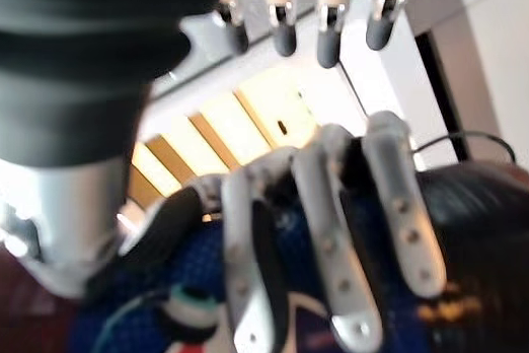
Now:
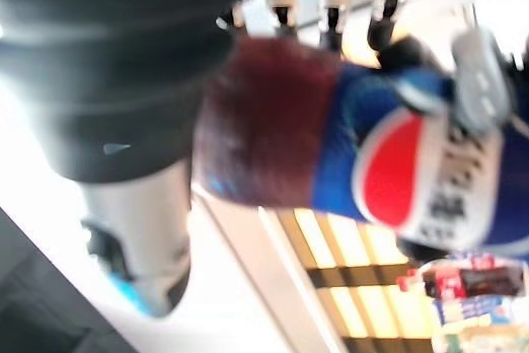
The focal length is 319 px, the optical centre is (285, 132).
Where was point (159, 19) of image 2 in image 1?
on the gripper
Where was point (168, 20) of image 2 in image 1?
on the gripper
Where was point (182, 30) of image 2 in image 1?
on the gripper
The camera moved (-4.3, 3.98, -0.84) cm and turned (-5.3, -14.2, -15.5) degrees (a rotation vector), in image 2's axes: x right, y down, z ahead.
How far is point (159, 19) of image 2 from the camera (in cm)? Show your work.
In image 1: it moves with the camera, so can't triangulate
Depth ≈ 4.9 cm
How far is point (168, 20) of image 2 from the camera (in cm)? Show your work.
In image 1: it moves with the camera, so can't triangulate
Depth ≈ 5.0 cm
